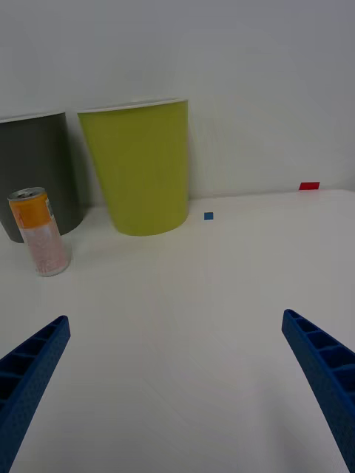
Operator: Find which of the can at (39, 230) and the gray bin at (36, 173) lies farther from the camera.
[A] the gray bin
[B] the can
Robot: A
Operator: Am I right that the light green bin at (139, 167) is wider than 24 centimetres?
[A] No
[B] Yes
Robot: A
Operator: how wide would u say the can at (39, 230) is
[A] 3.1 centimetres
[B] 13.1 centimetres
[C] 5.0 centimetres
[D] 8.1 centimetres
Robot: C
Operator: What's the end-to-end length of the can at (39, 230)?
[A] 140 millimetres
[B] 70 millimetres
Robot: A
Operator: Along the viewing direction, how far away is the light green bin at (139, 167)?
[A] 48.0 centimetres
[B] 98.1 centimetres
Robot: A
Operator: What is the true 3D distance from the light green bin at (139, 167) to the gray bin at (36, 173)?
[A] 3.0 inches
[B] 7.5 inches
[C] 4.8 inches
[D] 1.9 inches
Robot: B
